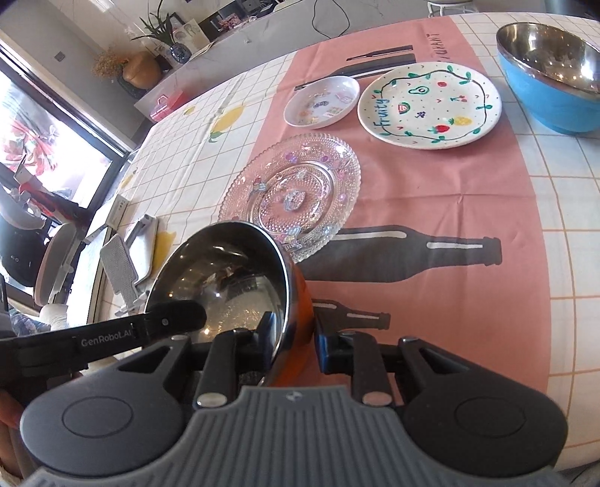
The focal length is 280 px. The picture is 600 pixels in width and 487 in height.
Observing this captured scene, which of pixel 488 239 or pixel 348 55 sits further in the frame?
pixel 348 55

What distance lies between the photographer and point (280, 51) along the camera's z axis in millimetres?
1427

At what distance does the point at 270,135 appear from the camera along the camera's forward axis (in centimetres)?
33.3

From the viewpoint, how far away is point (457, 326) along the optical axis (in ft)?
0.485

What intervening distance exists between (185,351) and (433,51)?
1.323 feet

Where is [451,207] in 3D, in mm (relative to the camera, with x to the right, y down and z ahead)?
(114, -33, 181)

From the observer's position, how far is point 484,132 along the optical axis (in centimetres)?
17.5

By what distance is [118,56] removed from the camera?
5.203 ft

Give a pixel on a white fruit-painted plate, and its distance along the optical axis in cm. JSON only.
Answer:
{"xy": [429, 105], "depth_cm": 22.3}

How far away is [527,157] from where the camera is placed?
0.525ft

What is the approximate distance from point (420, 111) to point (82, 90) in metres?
2.752

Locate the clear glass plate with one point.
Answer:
(292, 191)

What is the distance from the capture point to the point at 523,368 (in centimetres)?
11.4

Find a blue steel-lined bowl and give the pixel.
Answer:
(551, 86)

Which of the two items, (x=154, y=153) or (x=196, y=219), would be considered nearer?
(x=196, y=219)

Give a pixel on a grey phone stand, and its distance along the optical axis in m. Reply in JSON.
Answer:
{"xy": [123, 270], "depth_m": 0.309}

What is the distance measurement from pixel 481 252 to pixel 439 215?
4.3 cm

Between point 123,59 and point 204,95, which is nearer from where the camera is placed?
point 204,95

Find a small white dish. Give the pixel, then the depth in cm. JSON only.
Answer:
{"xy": [323, 101], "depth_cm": 30.9}

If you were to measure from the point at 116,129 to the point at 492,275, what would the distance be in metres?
2.839

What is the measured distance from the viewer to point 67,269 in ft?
3.307

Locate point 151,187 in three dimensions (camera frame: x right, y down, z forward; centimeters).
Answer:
(-26.7, -12.0, 46.4)
